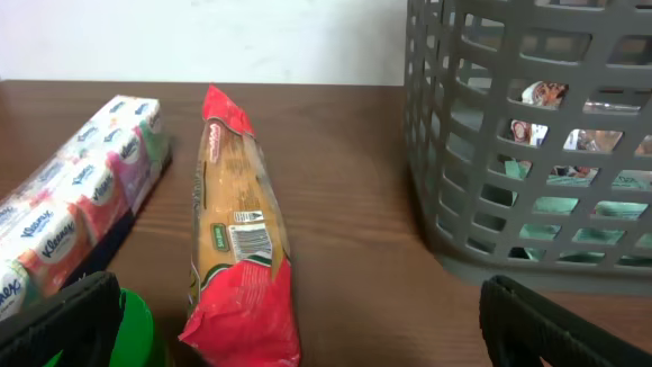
### Moving a pointer leftward across the image, is the tissue pack at (52, 226) reached after the pasta packet at (238, 242)?
Yes.

### Seen from the camera, does reaching the tissue pack at (52, 226) from its right put the hand between the pasta packet at (238, 242) and the tissue pack at (52, 226)?
Yes.

